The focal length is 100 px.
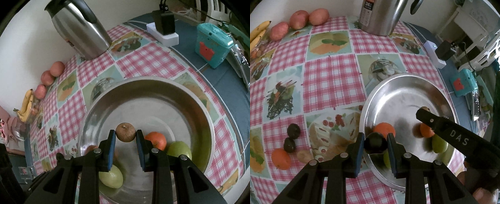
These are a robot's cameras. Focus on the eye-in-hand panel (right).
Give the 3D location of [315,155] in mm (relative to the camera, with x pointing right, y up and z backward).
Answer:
(-101, -91, -140)

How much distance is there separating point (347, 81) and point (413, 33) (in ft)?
1.211

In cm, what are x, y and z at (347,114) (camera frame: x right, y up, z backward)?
(-4.8, -2.2, -17.9)

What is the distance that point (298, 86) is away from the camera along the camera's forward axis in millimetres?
171

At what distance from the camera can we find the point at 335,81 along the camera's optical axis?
195 millimetres

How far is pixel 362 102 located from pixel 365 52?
0.440 ft

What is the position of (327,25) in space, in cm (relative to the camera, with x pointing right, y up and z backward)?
(-15.8, 26.0, -25.4)

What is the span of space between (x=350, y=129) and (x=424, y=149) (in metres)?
0.160

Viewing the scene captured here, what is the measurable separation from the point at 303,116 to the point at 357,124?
0.335ft

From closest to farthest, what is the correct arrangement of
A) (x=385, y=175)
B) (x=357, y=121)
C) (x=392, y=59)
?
(x=385, y=175) → (x=357, y=121) → (x=392, y=59)

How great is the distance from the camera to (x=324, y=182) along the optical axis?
0.123 m

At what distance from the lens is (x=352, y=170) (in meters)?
0.061

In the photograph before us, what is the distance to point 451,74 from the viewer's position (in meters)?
0.328

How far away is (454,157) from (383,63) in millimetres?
327

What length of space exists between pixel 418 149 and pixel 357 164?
169mm

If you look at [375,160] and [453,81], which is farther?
[453,81]

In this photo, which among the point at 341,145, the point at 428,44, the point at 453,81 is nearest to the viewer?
the point at 341,145

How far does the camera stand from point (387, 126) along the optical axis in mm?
162

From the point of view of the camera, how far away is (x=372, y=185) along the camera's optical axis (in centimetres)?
14.3

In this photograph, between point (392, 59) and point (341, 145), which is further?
point (392, 59)

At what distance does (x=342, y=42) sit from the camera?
0.772ft

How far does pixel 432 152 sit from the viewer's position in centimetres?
19.2

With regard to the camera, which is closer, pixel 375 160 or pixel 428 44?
pixel 375 160
